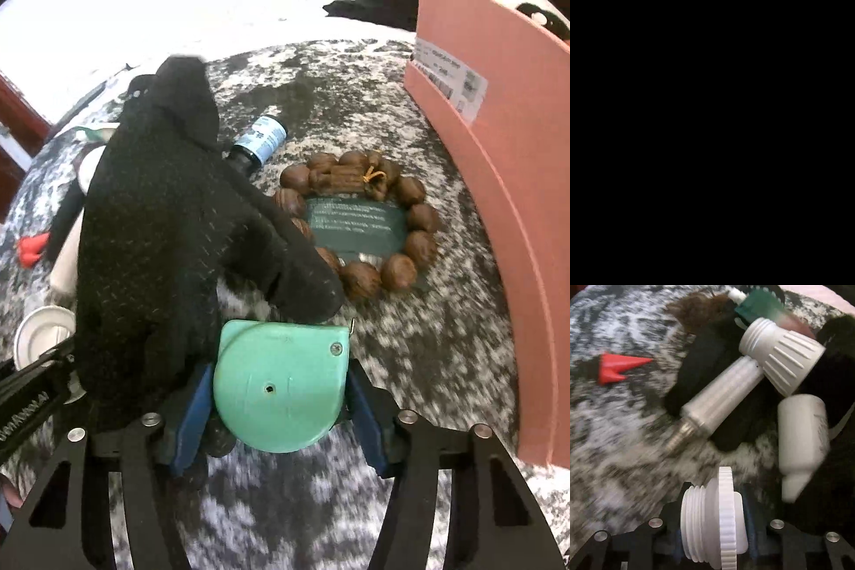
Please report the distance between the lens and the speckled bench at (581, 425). approximately 139 mm
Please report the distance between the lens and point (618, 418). approximately 144 mm
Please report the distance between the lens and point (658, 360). approximately 168 mm
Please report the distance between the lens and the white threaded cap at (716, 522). approximately 67 mm
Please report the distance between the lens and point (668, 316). approximately 194 mm
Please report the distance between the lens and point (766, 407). approximately 147 mm
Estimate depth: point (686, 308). approximately 198 mm
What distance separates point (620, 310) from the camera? approximately 201 mm
